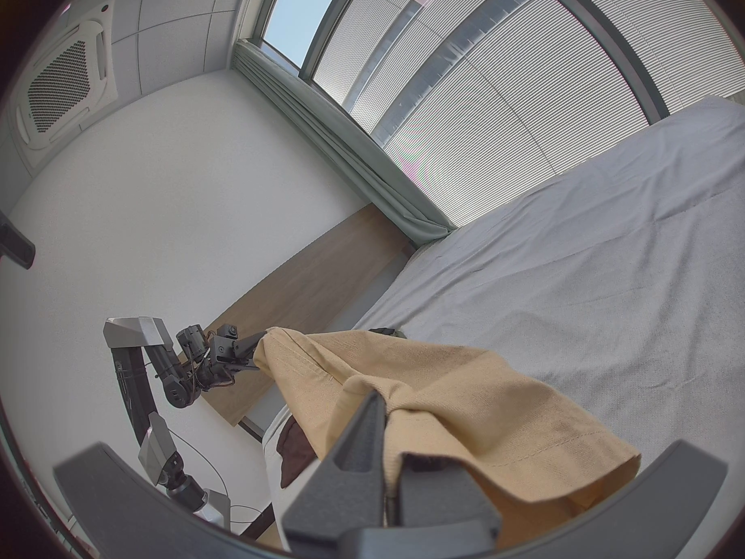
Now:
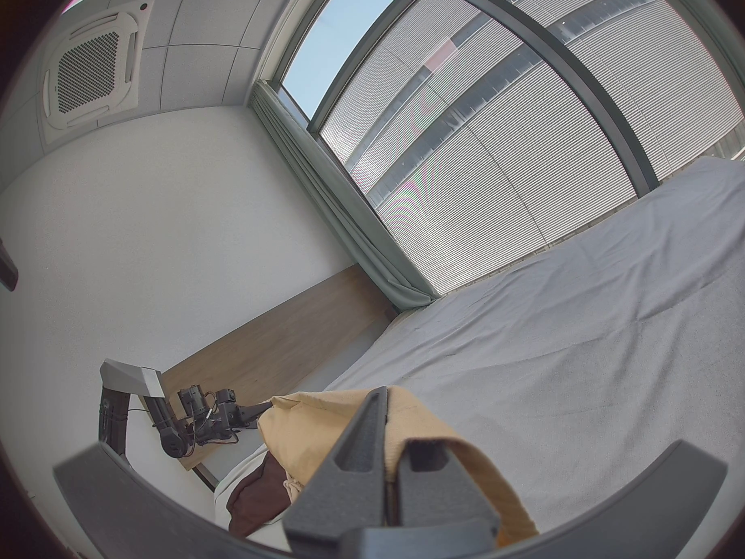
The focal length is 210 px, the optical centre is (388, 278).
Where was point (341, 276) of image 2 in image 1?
[357, 217]
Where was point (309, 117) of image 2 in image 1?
[299, 65]
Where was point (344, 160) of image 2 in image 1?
[341, 102]
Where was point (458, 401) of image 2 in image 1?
[492, 305]
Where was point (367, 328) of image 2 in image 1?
[389, 264]
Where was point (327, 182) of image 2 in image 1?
[329, 126]
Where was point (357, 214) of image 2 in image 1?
[364, 153]
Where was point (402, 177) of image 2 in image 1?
[407, 110]
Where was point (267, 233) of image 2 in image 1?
[276, 185]
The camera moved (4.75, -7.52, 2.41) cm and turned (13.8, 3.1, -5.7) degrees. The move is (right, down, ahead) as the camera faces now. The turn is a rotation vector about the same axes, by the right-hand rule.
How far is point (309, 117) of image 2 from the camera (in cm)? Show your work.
Match in image 1: (299, 65)
Lens distortion: too large to triangulate
Estimated depth ≈ 147.8 cm
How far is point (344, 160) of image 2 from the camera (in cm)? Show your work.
Match in image 1: (341, 102)
Lens distortion: too large to triangulate
Estimated depth ≈ 138.6 cm
